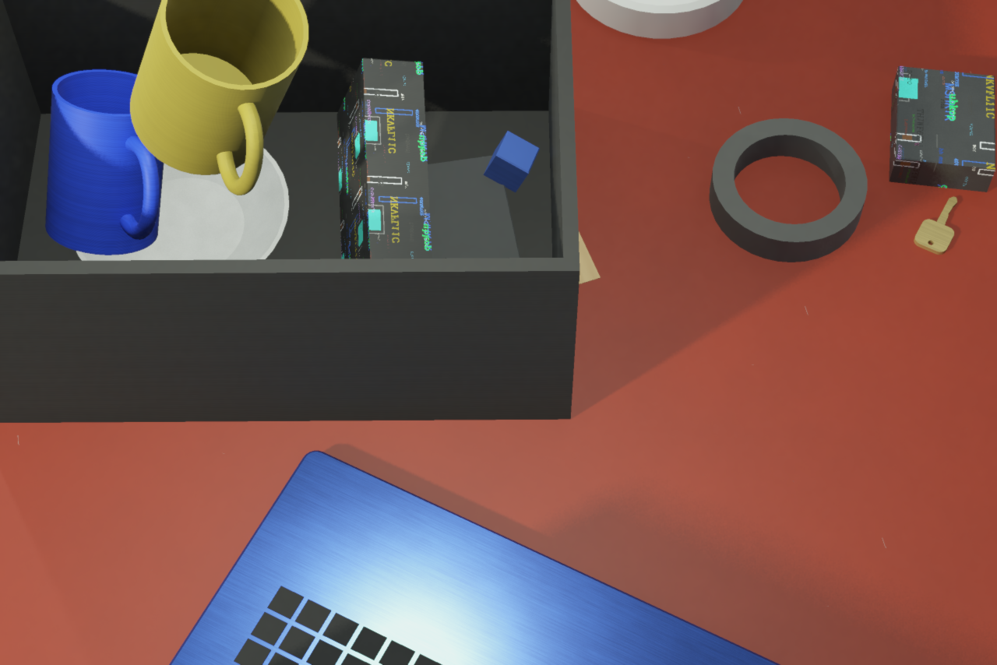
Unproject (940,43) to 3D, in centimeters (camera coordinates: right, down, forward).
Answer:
(32.4, -21.1, 134.4)

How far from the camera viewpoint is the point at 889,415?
3.864 feet

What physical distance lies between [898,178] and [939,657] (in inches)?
13.82

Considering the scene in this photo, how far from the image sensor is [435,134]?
129.7cm

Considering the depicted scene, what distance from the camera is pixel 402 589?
3.611ft

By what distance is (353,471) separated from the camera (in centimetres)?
114.3

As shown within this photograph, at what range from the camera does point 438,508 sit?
1130 mm

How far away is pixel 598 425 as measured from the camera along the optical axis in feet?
3.85

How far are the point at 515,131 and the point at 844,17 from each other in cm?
26.8

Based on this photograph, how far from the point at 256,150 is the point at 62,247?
0.25 m

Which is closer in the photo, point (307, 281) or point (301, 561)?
point (307, 281)

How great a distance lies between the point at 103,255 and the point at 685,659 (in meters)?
0.45

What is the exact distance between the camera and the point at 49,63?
1.26 metres

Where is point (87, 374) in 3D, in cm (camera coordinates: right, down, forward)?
(-25.2, 2.6, 112.6)

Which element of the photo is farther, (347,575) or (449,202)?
(449,202)

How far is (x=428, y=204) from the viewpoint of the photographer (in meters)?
1.14

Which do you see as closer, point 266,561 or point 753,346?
point 266,561
